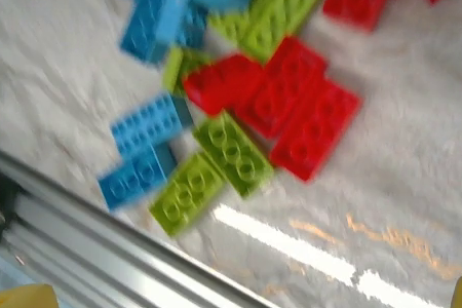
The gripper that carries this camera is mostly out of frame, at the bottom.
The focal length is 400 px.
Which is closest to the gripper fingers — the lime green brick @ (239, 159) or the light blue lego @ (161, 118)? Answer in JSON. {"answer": "lime green brick"}
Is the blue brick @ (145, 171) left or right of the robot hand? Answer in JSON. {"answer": "left"}
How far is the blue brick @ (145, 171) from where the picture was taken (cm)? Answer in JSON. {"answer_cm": 31.3}
